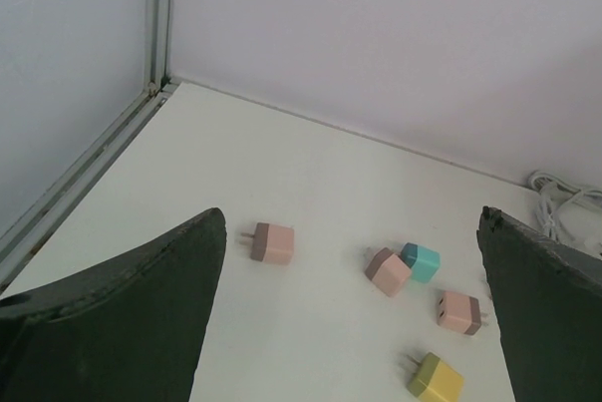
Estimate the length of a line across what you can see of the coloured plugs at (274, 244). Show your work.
Real span ≈ 4.9 cm
Opposite edges: (251, 240), (293, 248)
Span in the image = √((293 − 251)² + (248 − 240)²) = 43 px
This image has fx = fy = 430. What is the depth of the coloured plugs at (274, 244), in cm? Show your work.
Depth = focal length × real span ÷ span in the image = 430 × 4.9 ÷ 43 = 49.0 cm
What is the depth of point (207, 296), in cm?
13.1
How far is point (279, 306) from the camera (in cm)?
46.3
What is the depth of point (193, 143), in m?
0.61
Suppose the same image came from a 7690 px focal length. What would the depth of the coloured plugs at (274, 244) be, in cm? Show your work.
Depth = focal length × real span ÷ span in the image = 7690 × 4.9 ÷ 43 = 876.3 cm
